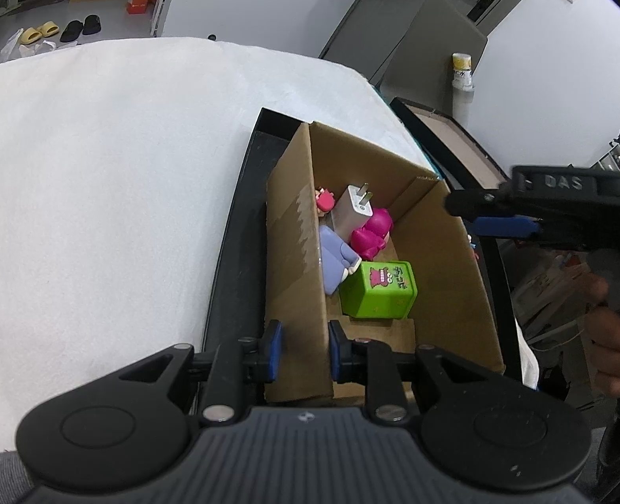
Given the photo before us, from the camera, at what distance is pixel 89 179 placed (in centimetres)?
20.8

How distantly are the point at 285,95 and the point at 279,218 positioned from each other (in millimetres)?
315

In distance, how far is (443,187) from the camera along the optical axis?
0.864 feet

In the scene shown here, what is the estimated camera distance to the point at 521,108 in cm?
71.2

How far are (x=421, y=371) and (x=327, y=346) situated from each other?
0.046 metres

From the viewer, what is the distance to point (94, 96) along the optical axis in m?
0.252

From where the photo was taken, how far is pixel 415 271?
0.896ft

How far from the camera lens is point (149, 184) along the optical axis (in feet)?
0.777

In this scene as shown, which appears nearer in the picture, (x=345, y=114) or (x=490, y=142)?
(x=345, y=114)

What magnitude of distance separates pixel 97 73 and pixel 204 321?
37.8 centimetres

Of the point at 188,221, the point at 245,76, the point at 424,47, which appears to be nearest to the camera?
the point at 188,221

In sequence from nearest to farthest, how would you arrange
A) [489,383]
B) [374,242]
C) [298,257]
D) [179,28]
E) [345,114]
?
[489,383], [298,257], [374,242], [345,114], [179,28]

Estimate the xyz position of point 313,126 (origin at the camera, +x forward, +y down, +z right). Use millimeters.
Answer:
(212, -96, 3)

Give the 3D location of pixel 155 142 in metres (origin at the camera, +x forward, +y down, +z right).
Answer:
(0.262, -0.116, -0.162)

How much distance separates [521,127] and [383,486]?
3.575 ft

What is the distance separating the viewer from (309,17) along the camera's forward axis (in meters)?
1.202

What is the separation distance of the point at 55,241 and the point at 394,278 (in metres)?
0.283

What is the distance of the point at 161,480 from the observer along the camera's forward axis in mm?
35

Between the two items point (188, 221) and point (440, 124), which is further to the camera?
point (440, 124)

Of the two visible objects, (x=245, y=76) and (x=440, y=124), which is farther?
(x=440, y=124)

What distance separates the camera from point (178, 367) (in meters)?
0.077

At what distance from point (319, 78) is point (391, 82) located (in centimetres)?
33.5

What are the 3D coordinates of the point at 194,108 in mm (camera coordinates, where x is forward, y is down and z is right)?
(314, -179, -143)
